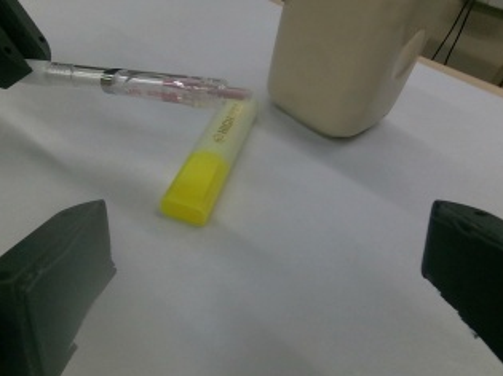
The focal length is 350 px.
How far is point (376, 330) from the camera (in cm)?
14.3
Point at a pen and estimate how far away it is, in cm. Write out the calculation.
Location: (197, 91)
Edges: (135, 96), (137, 70)
Apparent size = √((137 - 135)² + (96 - 70)²) = 26 px
True size ≈ 1.1 cm
Depth = focal length × true size / apparent size = 350 × 1.1 / 26 = 14.8 cm
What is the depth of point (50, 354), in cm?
6.2
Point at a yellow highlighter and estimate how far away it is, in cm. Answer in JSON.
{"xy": [187, 203], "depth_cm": 16.3}
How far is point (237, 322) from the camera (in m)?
0.14
